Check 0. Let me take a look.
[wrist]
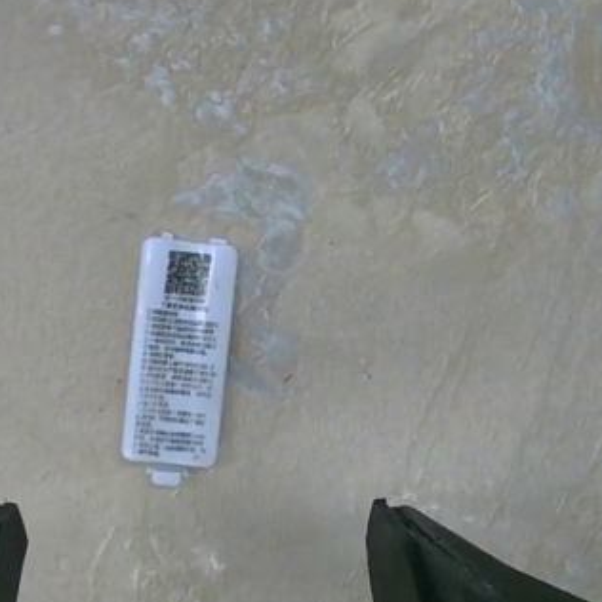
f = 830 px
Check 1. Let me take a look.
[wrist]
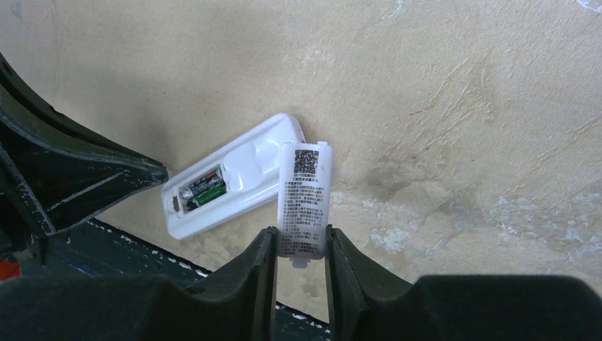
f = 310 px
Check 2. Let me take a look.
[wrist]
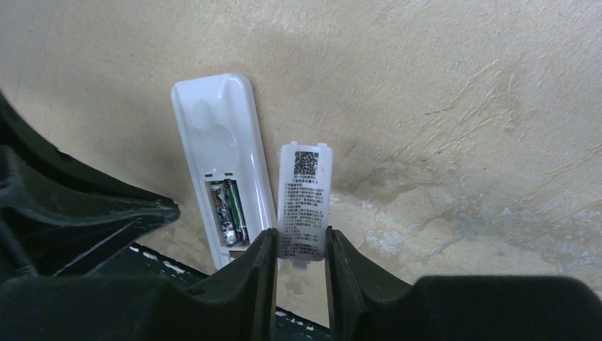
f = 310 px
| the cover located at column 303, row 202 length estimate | 6 cm |
